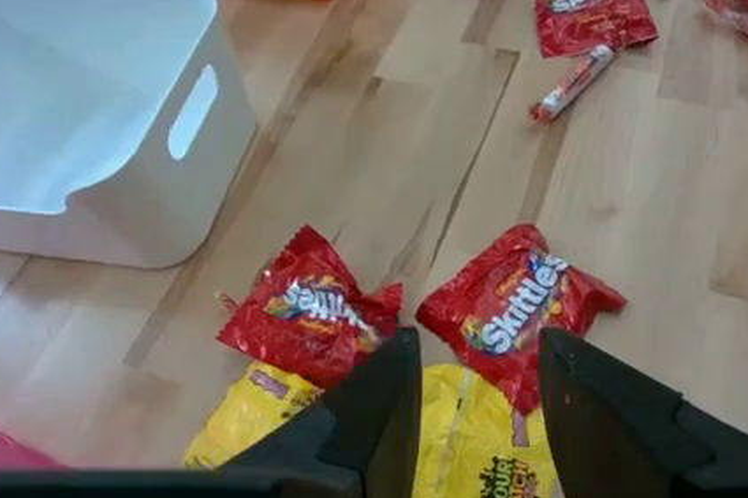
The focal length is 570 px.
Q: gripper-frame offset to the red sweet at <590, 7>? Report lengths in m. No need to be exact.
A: 0.09 metres to the right, then 0.08 metres up, then 0.31 metres forward
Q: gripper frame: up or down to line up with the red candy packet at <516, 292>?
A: down
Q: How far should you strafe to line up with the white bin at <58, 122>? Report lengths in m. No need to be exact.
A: 0.25 metres to the left
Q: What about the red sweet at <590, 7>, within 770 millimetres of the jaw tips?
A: yes
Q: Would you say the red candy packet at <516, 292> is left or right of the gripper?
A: right
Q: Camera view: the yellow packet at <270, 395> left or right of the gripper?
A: left
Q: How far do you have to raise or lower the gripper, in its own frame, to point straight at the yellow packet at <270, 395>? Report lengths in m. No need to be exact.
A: 0.09 metres down
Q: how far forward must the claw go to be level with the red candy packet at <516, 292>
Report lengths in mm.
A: 151 millimetres
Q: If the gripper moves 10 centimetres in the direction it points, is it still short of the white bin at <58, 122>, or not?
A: yes
